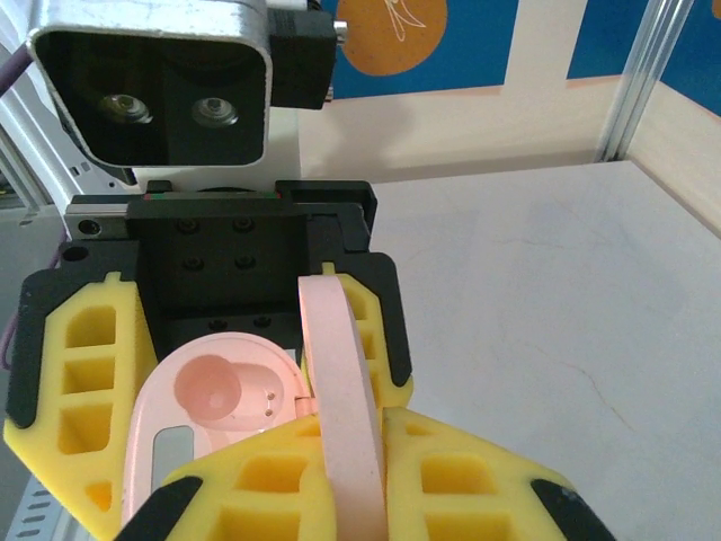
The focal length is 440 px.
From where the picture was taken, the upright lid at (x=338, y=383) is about 7.0cm away.
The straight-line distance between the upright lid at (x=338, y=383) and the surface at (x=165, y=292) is 9.1cm.
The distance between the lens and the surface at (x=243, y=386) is 10.6cm.
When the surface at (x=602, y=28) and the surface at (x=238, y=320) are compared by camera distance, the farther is the surface at (x=602, y=28).
